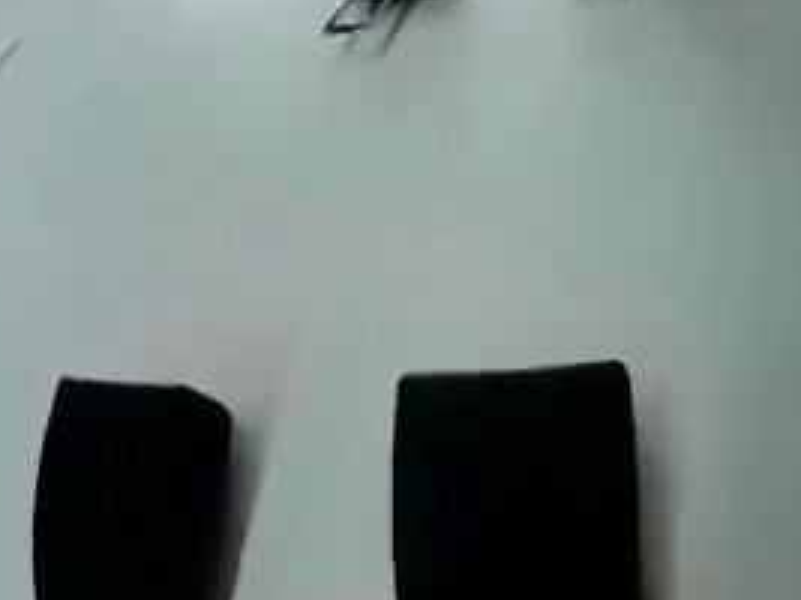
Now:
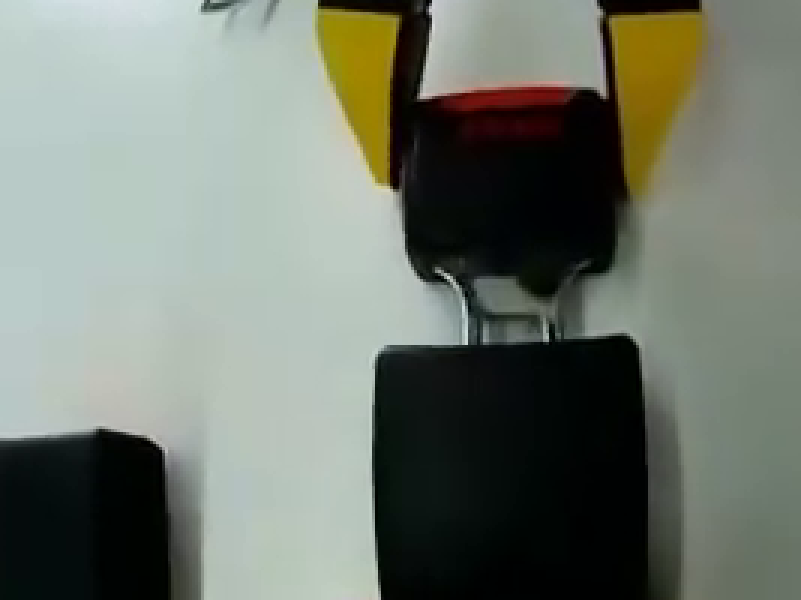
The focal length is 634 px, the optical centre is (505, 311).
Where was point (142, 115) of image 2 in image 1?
[255, 118]
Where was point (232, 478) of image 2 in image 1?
[290, 454]
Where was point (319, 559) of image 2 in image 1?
[357, 538]
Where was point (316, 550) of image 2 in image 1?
[356, 529]
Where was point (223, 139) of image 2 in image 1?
[329, 151]
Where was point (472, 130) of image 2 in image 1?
moved
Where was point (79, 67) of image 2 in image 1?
[200, 65]
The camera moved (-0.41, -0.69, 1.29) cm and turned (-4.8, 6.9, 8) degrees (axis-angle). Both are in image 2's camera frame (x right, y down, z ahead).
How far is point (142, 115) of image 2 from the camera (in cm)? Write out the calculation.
Same point in image 1: (255, 118)
Lens distortion: too large to triangulate
Depth ≈ 18.7 cm
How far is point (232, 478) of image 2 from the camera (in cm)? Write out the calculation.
Same point in image 1: (290, 454)
Lens distortion: too large to triangulate
Depth ≈ 13.8 cm
